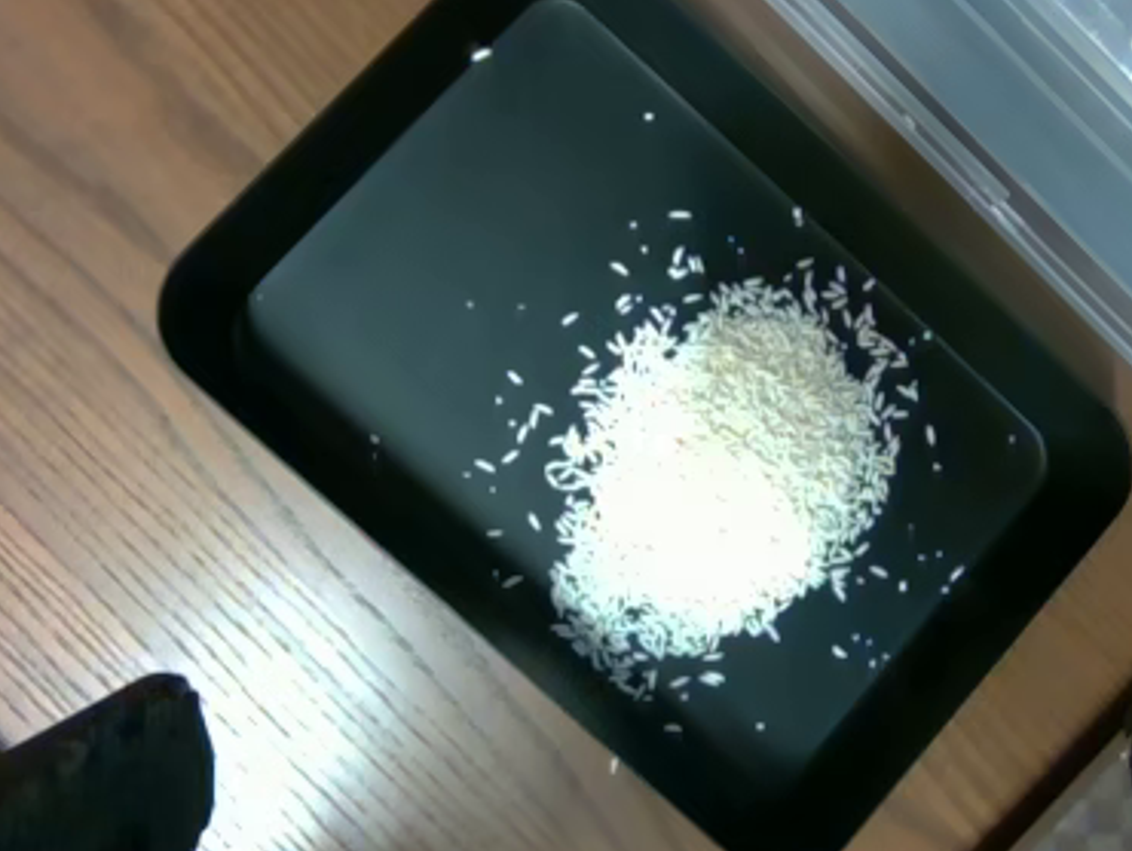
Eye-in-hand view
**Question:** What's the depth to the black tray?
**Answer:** Roughly 34.8 cm.

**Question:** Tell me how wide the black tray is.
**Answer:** 20.4 cm wide.

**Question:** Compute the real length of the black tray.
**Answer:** Best guess, 28.7 cm.

